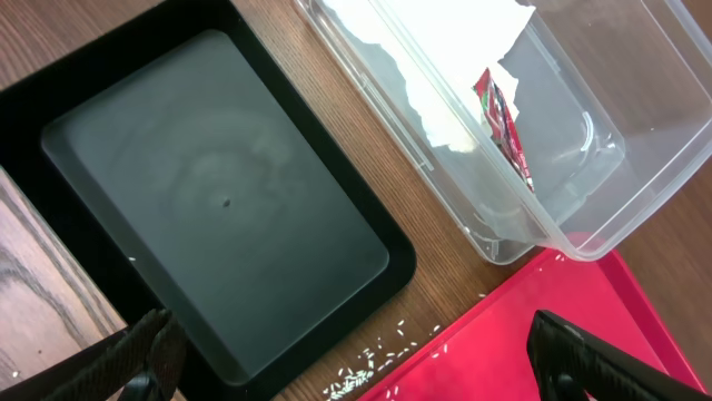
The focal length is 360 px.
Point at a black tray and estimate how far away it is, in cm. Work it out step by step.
Location: (154, 146)
Edges: (87, 46), (320, 356)
Size in the image = sqrt((320 - 87)^2 + (356 - 46)^2) = 388 px
Real size: about 28.3 cm
Depth = focal length * real size / size in the image = 360 * 28.3 / 388 = 26.3 cm
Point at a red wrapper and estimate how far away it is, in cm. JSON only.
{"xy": [495, 110], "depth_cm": 28.2}
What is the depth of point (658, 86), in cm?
29.4
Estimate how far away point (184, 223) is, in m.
0.283
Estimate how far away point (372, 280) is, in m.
0.306
